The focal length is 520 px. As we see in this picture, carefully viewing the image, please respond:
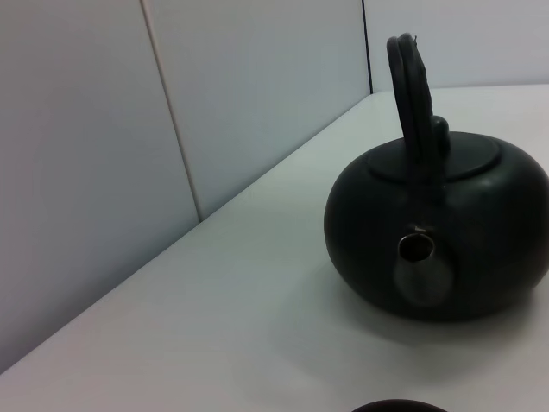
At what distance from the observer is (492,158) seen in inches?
11.32

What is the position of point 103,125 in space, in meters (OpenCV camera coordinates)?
(-0.131, -0.061, 0.402)

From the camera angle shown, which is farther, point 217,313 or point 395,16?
point 395,16

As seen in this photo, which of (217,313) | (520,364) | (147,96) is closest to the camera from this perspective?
(520,364)

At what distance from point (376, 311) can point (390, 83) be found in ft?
1.68

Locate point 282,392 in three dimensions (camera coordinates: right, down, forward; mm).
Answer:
(4, 99, 281)

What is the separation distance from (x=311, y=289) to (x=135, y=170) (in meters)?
0.18

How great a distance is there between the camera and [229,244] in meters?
0.44

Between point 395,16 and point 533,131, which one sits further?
point 395,16

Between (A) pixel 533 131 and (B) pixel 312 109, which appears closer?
(A) pixel 533 131

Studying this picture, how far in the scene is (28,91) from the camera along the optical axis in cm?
35.2

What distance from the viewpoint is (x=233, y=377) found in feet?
0.98

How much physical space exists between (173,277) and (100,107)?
0.464ft

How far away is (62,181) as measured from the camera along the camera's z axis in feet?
1.25

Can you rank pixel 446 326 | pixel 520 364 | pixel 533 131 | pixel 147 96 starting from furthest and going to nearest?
pixel 533 131 → pixel 147 96 → pixel 446 326 → pixel 520 364

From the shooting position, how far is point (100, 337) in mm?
359

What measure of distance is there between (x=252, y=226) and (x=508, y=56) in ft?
1.42

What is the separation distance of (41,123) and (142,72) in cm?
9.9

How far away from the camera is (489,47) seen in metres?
0.68

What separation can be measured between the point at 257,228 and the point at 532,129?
11.86 inches

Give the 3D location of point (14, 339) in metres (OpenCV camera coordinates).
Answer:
(-0.179, 0.092, 0.363)

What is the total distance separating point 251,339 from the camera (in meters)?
0.33

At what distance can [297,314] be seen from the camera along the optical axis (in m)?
0.34
